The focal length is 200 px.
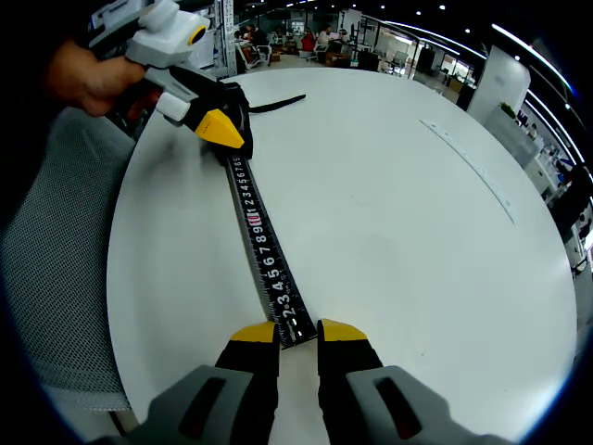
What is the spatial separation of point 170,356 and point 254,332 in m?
0.089

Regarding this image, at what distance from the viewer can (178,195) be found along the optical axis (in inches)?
7.22

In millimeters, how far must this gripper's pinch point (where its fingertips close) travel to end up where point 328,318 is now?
17

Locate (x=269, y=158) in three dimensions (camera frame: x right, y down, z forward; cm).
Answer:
(-3.5, -8.3, 21.5)

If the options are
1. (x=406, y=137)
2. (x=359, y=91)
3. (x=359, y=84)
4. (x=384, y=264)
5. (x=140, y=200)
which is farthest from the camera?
(x=359, y=84)

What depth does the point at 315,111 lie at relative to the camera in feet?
0.948

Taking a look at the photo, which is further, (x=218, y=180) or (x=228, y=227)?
(x=218, y=180)

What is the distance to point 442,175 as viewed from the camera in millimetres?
222

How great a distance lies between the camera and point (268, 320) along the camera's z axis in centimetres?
12.5

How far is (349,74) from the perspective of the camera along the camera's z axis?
0.493 meters

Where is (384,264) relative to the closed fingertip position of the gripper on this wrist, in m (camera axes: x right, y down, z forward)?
(0.067, -0.033, 0.025)

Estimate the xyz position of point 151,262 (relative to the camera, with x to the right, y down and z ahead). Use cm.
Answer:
(-13.6, 3.1, 14.1)

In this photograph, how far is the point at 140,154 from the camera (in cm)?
23.4

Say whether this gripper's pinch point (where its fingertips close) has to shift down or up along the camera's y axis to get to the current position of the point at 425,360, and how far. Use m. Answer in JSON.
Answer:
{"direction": "down", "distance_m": 0.043}

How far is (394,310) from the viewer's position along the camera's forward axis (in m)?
0.130

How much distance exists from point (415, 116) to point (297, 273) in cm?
44.0

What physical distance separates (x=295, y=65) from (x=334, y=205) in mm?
4285

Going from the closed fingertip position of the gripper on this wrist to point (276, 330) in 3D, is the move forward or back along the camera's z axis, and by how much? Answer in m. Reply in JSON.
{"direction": "back", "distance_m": 0.028}

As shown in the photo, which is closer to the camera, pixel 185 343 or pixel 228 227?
pixel 185 343

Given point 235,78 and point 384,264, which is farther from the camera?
point 235,78

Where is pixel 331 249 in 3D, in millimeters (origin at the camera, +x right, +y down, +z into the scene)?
(26, 16, 156)

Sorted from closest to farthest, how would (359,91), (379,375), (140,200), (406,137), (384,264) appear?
(379,375), (384,264), (140,200), (406,137), (359,91)

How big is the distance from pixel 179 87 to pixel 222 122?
67mm

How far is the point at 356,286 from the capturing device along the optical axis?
5.55 inches

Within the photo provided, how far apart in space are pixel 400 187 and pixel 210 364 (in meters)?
0.248

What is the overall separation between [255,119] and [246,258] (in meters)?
0.233

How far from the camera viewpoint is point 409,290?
0.138m
